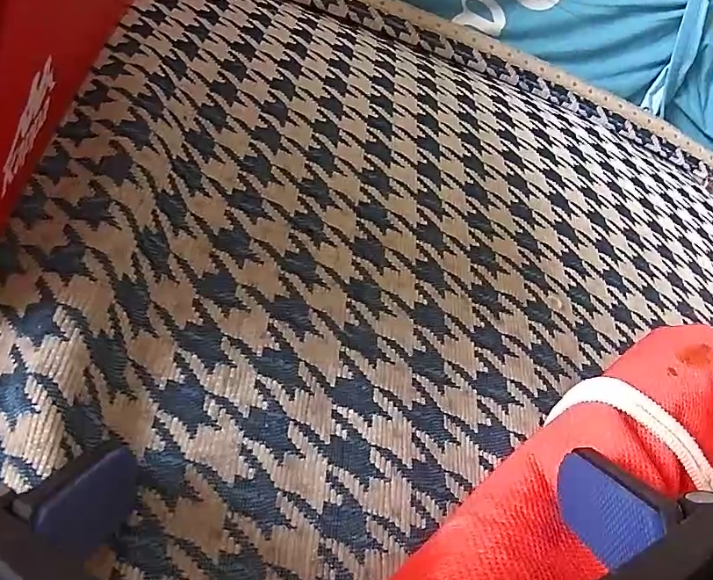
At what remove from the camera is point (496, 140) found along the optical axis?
345 mm

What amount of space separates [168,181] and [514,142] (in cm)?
20.6

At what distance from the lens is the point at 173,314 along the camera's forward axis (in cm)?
18.6

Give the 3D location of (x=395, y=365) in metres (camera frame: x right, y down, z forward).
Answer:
(0.013, 0.024, 0.210)

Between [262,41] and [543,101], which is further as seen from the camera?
[543,101]

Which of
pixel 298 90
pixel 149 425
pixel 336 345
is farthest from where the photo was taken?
pixel 298 90

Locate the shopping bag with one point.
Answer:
[645, 462]

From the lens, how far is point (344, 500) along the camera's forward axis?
0.550ft

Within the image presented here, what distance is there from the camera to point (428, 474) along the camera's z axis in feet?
0.60

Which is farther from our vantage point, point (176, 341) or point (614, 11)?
point (614, 11)

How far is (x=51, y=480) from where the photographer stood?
0.346ft

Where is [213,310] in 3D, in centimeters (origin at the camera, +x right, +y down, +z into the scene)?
(-4.3, 0.6, 19.6)

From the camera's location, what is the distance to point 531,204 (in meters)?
0.32

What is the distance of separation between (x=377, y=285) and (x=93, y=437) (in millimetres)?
118

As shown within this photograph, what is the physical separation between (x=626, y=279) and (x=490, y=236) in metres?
0.08

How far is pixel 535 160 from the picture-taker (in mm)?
346

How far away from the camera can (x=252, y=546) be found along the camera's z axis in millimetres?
149

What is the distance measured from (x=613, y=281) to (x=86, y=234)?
0.767 feet
